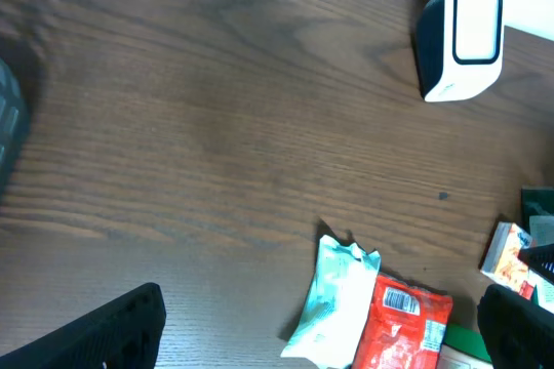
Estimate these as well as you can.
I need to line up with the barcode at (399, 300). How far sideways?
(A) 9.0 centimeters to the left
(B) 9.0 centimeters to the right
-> B
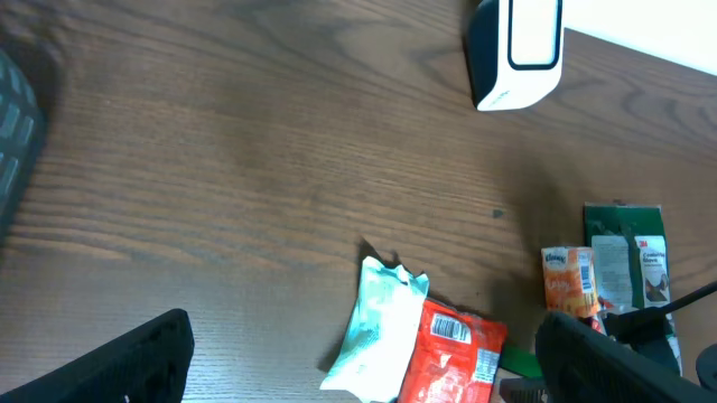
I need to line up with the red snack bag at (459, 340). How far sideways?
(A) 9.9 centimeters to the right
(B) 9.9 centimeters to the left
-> A
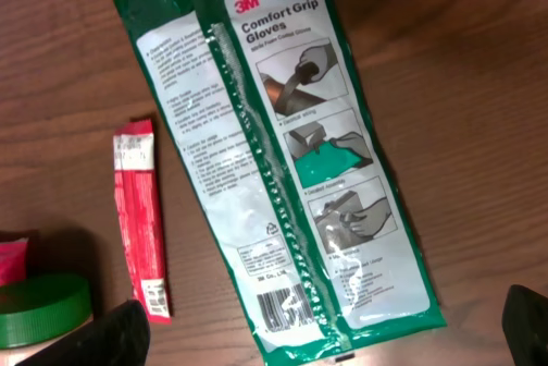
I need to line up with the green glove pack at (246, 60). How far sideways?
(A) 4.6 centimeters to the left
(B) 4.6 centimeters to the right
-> A
